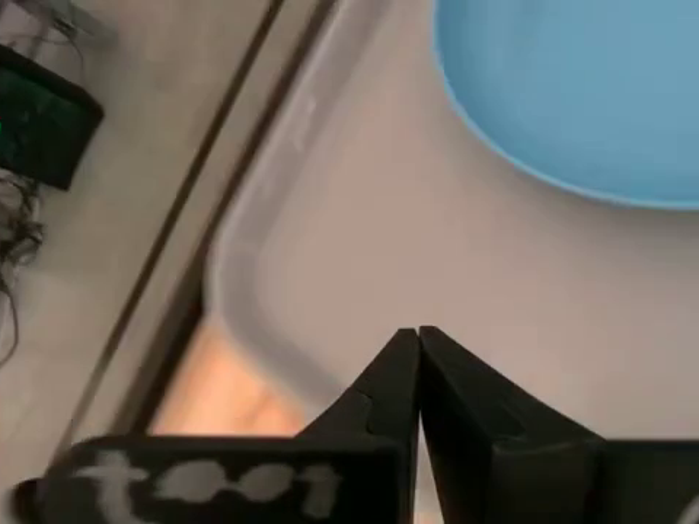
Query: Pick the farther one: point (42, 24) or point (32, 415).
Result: Point (42, 24).
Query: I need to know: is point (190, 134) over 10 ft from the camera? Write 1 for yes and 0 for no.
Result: 0
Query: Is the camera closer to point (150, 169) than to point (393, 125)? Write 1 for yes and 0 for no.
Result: 0
